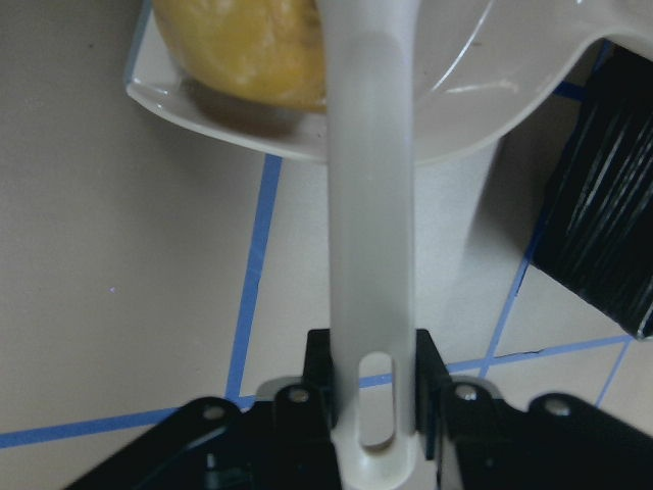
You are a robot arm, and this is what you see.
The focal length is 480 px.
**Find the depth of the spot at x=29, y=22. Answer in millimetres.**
Somewhere near 189 millimetres.

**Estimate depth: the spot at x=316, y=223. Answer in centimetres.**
Roughly 28.8 centimetres.

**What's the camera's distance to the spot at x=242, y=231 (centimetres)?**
Close to 26.8 centimetres.

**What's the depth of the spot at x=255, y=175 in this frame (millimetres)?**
Approximately 258 millimetres.

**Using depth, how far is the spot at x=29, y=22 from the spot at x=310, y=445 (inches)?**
~7.8 inches

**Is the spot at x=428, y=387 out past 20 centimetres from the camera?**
No.

